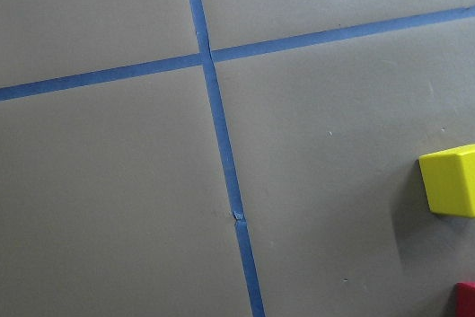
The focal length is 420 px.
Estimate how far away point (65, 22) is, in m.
0.335
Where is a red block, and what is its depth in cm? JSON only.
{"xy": [469, 291], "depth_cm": 34.3}
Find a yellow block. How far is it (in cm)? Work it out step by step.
Position in the image: (453, 171)
Edges: (451, 148), (451, 215)
Span in the image = 215 - 148 = 67 px
Real span ≈ 5.2 cm
Distance = focal length · real span / span in the image = 420 · 5.2 / 67 = 32.6 cm
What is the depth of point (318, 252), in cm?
34.6
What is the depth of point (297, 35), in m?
0.351
